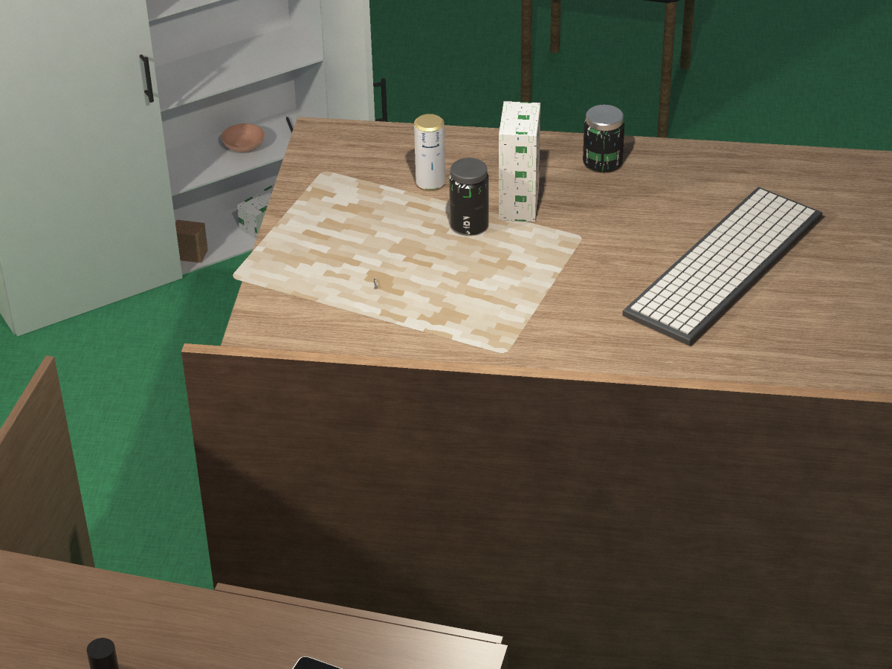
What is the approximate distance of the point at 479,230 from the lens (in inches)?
131.88

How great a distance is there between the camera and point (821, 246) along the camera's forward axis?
3317 millimetres

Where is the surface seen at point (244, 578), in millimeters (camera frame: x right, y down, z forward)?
(-339, 410, 3238)

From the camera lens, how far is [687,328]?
10.258 feet

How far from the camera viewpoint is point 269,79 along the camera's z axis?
4.842 m

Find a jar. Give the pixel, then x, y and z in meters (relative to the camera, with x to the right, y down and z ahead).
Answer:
[469, 196], at (0.040, -0.236, 3.299)

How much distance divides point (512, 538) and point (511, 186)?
24.94 inches

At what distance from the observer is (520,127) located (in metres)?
3.285

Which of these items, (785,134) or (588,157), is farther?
(785,134)

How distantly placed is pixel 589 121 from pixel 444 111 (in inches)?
76.91

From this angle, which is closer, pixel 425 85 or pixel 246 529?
pixel 246 529

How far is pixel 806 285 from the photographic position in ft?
10.612

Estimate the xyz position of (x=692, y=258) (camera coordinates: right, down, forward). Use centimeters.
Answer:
(41.8, -12.9, 327.0)

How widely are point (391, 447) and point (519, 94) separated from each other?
2.585 metres

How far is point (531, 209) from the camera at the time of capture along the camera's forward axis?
11.047 ft

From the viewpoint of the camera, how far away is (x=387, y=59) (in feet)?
18.291

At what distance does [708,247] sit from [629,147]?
0.346 metres

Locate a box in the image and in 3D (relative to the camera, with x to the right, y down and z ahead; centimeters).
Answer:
(519,161), at (12.5, -29.6, 330.4)

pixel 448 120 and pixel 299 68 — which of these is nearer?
pixel 299 68
